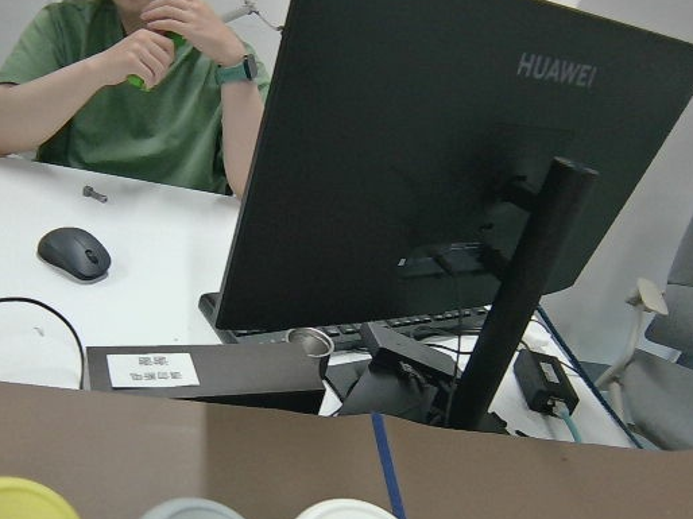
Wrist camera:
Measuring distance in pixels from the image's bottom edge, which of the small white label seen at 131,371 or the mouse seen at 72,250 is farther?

the mouse

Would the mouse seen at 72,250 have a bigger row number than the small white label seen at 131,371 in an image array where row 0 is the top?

no

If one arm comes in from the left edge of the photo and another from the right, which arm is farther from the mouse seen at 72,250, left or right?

right

